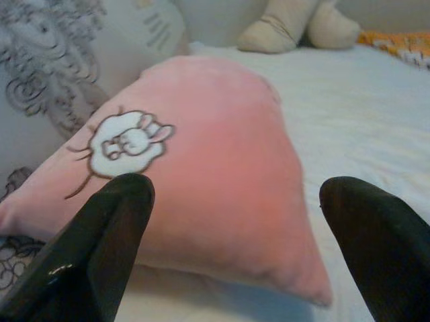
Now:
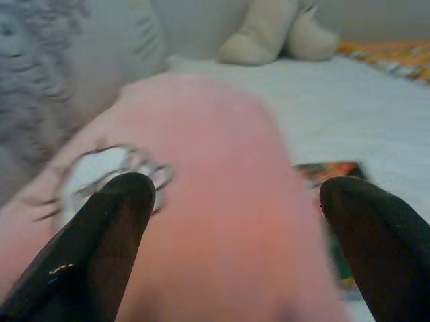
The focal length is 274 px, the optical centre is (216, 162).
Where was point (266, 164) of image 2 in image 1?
[253, 130]
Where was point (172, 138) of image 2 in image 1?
[178, 107]
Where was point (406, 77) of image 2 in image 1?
[426, 67]
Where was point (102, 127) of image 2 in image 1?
[124, 98]
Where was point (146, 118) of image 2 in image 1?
[159, 92]
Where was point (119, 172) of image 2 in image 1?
[135, 129]
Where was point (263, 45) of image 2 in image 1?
[283, 34]
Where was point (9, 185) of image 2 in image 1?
[54, 140]
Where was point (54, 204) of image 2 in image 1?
[88, 150]
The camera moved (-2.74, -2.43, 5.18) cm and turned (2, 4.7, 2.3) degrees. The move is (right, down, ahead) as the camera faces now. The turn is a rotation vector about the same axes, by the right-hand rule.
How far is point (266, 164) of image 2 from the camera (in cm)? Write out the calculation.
In image 1: (253, 130)
Lens distortion: small
Corrected for the turn = (253, 130) rotated by (-2, -4.7, -2.3) degrees = (229, 139)
Parallax in x = 229 − 266 = -37 px
Pixels from centre = 229 − 216 = 13 px
Depth = (focal length × move right − pixels from centre × move ahead) / parallax = (274 × (-2.74) − 13 × 5.18) / (-37) = (-750.76 − 67.34) / (-37) = -818.1 / (-37) = 22.1 cm
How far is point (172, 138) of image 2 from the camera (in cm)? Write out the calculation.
In image 1: (178, 107)
Lens distortion: small
Corrected for the turn = (178, 107) rotated by (-2, -4.7, -2.3) degrees = (153, 118)
Parallax in y = 118 − 138 = -20 px
Pixels from centre = 118 − 162 = -44 px
Depth = (focal length × move down − pixels from centre × move ahead) / parallax = (274 × (-2.43) − (-44) × 5.18) / (-20) = (-665.82 − (-227.92)) / (-20) = -437.9 / (-20) = 21.9 cm
